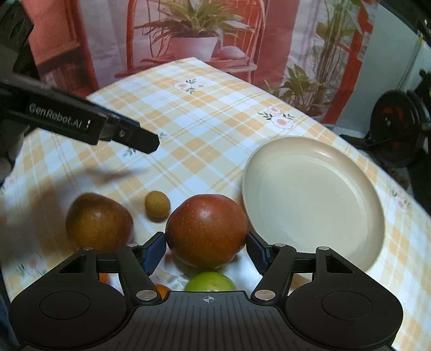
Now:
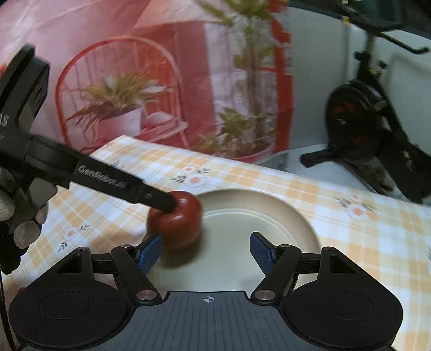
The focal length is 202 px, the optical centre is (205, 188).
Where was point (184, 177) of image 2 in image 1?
[271, 115]
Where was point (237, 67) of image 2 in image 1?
[318, 34]
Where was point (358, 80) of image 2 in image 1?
[415, 94]
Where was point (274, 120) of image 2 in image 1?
[333, 94]
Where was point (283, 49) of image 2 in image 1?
[362, 37]
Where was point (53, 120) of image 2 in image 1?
[119, 25]
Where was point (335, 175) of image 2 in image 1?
hidden
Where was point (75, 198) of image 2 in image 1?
[143, 103]
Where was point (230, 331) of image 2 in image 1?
on the gripper
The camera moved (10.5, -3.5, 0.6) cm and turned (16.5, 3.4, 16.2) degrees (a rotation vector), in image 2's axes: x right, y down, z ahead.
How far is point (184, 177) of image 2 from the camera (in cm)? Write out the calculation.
Same point in image 1: (271, 115)
Lens distortion: too large to triangulate
Depth ≈ 35.3 cm
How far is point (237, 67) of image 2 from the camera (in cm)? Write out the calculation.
Same point in image 1: (318, 34)
Lens distortion: too large to triangulate
Depth ≈ 62.4 cm
